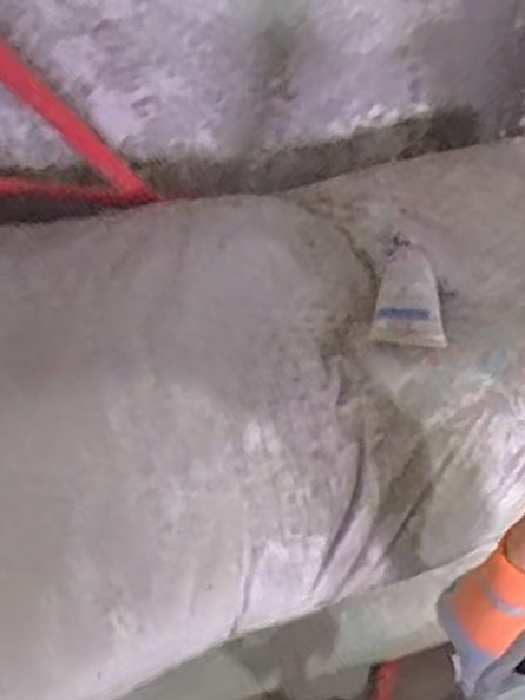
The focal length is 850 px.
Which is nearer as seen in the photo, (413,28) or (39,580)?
(39,580)

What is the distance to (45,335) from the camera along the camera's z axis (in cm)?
62.3

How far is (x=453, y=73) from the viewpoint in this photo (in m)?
0.92

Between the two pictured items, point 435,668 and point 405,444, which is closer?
point 405,444

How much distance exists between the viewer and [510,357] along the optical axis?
639mm

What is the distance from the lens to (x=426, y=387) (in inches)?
24.94

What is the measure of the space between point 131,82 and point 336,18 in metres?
0.20

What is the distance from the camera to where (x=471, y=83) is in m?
0.93

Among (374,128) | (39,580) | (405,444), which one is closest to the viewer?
(39,580)

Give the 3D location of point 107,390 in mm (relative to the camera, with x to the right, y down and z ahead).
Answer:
(-108, 29, 602)

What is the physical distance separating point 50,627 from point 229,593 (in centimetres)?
12.4

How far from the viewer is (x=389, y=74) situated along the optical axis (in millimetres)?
891

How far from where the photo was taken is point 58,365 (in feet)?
2.01

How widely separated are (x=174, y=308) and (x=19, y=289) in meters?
0.12

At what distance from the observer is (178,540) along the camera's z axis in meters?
0.57

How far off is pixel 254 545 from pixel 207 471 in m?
0.06

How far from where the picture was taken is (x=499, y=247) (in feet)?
2.42

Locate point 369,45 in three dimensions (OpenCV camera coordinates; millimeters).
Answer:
(107, -298, 856)

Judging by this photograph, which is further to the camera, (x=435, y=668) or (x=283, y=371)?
(x=435, y=668)

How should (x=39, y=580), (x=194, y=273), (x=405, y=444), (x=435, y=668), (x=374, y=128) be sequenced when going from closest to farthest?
(x=39, y=580) → (x=405, y=444) → (x=194, y=273) → (x=435, y=668) → (x=374, y=128)

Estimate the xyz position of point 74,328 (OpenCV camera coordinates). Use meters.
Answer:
(-0.137, -0.015, 0.634)

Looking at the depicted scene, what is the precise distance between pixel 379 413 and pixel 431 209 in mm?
246

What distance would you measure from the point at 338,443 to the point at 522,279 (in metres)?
0.22
